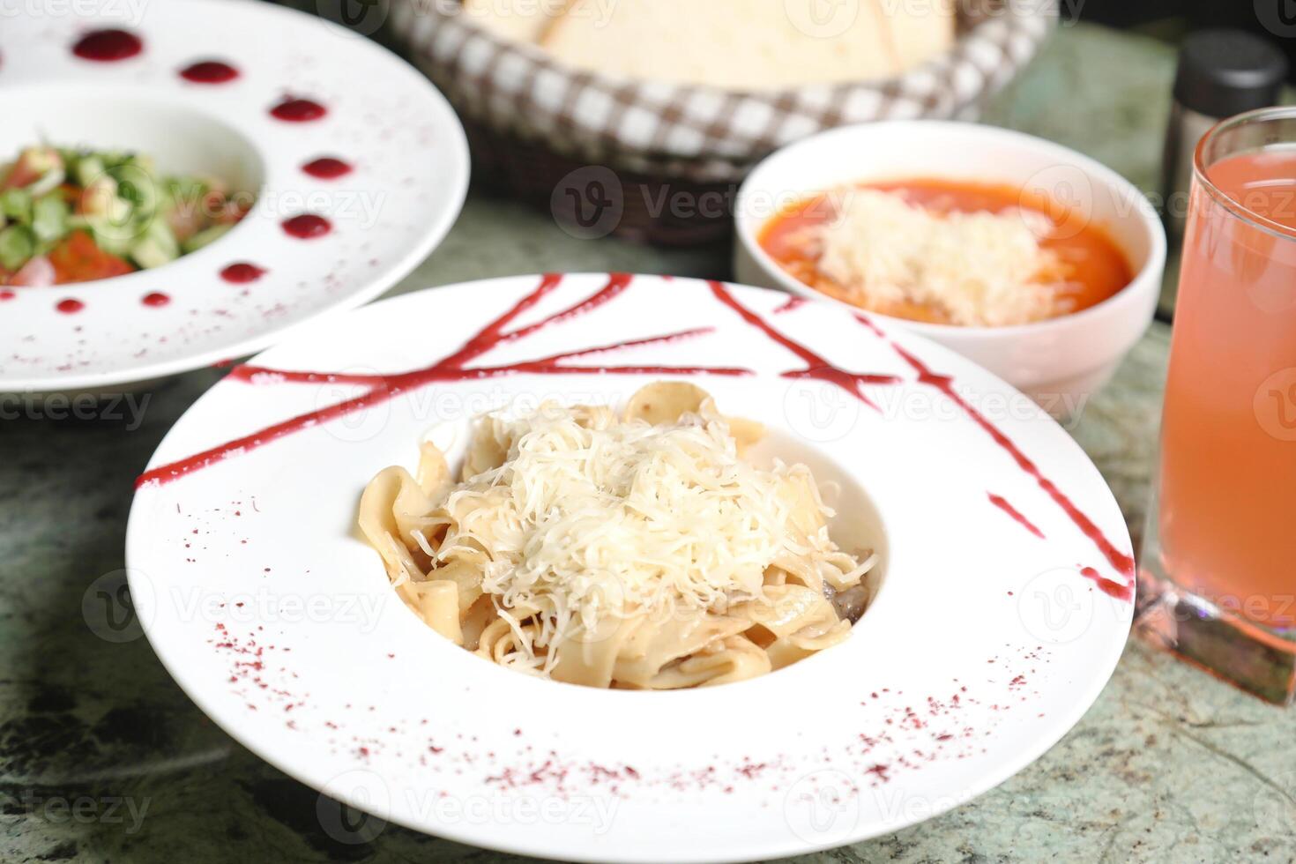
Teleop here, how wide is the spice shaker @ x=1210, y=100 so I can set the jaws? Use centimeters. 3.3
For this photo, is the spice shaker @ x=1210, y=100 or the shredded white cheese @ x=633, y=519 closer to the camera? shredded white cheese
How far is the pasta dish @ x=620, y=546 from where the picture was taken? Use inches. 19.5
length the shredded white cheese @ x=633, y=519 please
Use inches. 3.8
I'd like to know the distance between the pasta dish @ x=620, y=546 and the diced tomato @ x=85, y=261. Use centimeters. 23.5
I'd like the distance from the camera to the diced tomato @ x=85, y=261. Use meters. 0.633
